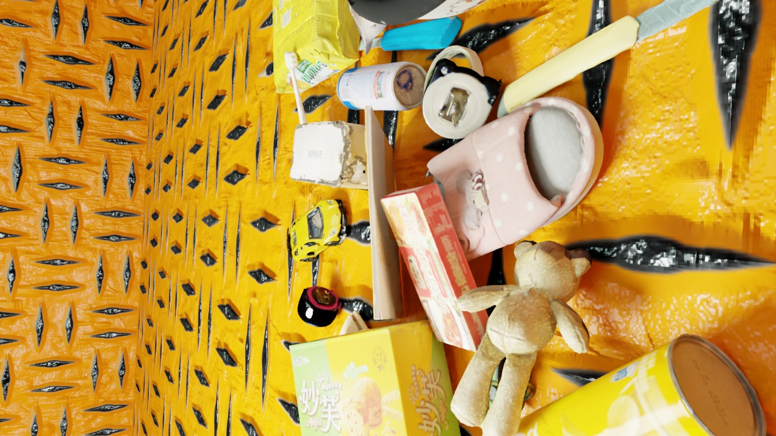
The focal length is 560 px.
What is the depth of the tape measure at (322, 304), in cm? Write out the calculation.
Edge pixels: (297, 306), (341, 306)
Real size ≈ 6.1 cm
Apparent size = 341 − 297 = 44 px
Distance from the camera = focal length × real size ÷ apparent size = 560 × 6.1 ÷ 44 = 77.6 cm
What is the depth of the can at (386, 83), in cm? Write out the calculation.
Edge pixels: (336, 87), (424, 87)
Real size ≈ 10.4 cm
Apparent size = 424 − 336 = 88 px
Distance from the camera = focal length × real size ÷ apparent size = 560 × 10.4 ÷ 88 = 66.2 cm
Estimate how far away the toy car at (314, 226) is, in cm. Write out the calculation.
Edge pixels: (288, 247), (345, 213)
Real size ≈ 9.7 cm
Apparent size = √((345 − 288)² + (247 − 213)²) = 66 px
Distance from the camera = focal length × real size ÷ apparent size = 560 × 9.7 ÷ 66 = 82.3 cm
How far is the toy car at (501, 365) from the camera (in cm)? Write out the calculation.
Edge pixels: (489, 308), (491, 404)
Real size ≈ 8.1 cm
Apparent size = √((491 − 489)² + (404 − 308)²) = 96 px
Distance from the camera = focal length × real size ÷ apparent size = 560 × 8.1 ÷ 96 = 47.2 cm
